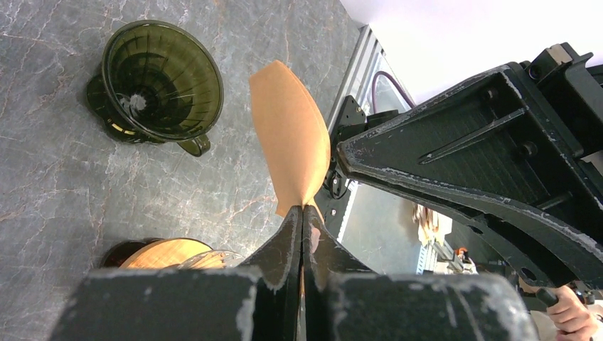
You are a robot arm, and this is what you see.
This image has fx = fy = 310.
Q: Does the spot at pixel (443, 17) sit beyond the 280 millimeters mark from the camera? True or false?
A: true
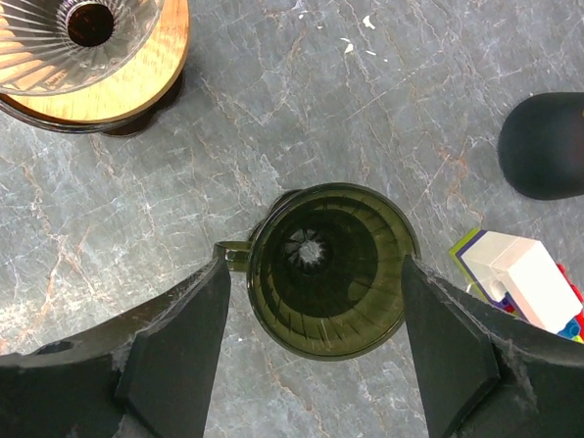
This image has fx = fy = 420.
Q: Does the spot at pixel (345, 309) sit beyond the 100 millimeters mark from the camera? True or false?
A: true
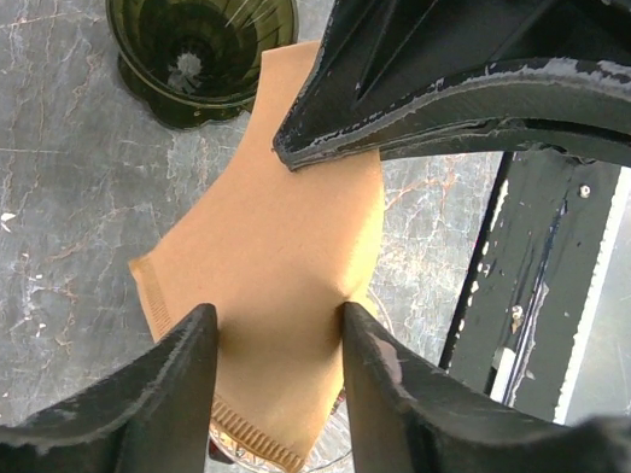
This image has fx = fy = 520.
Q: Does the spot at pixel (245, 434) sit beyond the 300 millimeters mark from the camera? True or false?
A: false
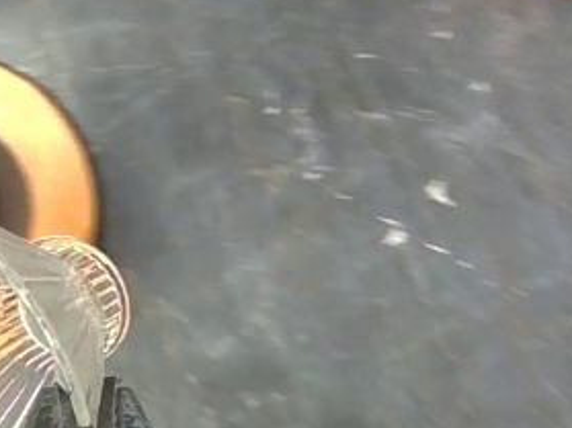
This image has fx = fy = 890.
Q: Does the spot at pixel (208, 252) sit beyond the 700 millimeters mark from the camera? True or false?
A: false
